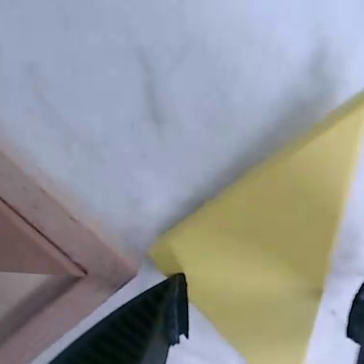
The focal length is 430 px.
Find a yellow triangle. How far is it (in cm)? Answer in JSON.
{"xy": [277, 229], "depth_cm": 12.2}
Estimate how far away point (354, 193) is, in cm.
11.9
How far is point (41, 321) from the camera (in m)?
0.14
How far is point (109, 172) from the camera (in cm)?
12.6
